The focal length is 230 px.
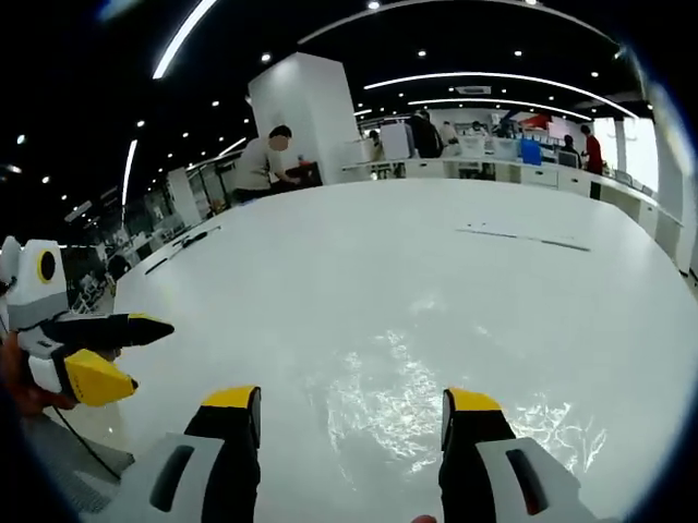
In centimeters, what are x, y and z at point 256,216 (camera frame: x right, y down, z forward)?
(-40.6, -25.8, 91.6)

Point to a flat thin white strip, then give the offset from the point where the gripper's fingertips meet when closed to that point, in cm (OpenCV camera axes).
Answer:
[529,236], offset (31.7, -12.7, 19.5)

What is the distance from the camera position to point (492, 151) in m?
1.730

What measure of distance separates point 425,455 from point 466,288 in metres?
0.196

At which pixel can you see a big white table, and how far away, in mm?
[327, 262], 383 mm

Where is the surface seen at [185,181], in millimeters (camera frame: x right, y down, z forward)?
(-3706, -2132, 3878)

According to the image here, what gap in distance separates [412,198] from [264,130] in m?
2.493

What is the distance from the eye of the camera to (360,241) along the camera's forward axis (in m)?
0.431

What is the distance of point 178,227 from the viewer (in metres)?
3.792

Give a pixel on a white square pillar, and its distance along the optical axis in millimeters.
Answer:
(310, 120), 1981 millimeters

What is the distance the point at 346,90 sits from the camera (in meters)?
2.256

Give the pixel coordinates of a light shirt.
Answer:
[266, 161]

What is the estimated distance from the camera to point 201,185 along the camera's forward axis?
418.7cm

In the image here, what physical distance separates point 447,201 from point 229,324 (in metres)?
0.598

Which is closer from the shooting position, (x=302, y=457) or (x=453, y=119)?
(x=302, y=457)

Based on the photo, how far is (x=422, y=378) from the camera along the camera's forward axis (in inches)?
6.57

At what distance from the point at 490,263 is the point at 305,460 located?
31.8 centimetres

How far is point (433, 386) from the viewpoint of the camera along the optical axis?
158 millimetres

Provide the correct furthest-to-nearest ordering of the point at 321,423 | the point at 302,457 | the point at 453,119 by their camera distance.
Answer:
the point at 453,119
the point at 321,423
the point at 302,457

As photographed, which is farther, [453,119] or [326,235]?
[453,119]

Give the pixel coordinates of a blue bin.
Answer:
[531, 150]

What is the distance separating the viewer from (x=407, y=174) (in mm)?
2058
